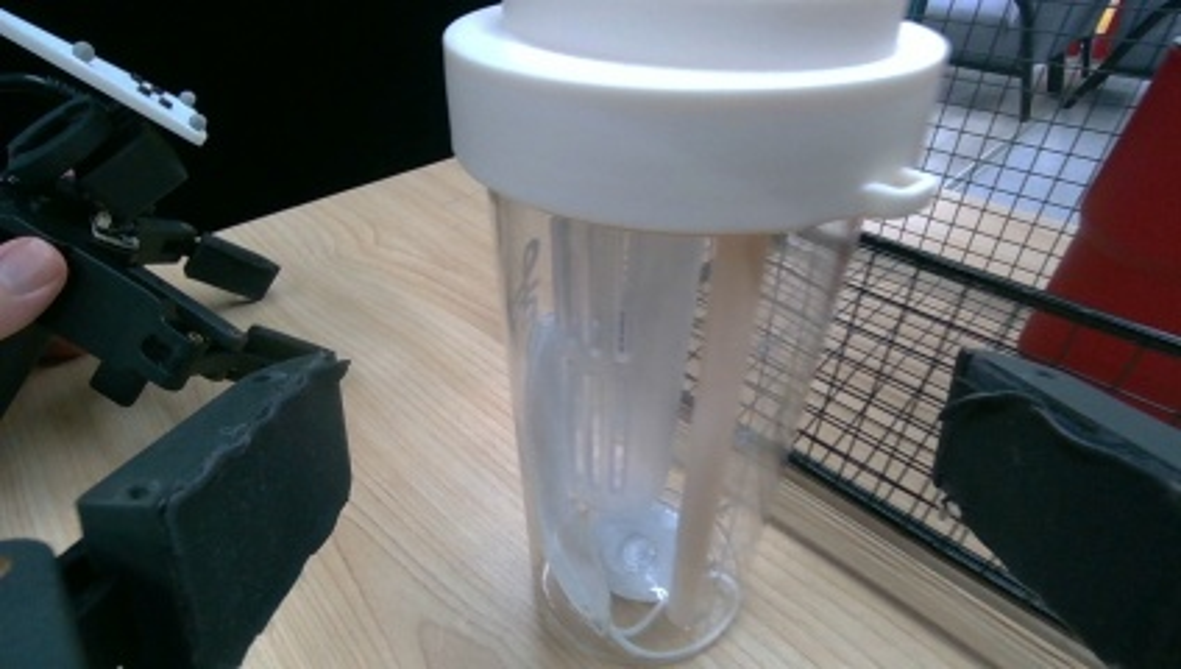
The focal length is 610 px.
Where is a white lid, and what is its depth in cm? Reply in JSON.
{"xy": [658, 115], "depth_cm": 7.6}
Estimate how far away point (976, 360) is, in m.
0.08
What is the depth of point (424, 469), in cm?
23.1
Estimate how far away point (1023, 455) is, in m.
0.07
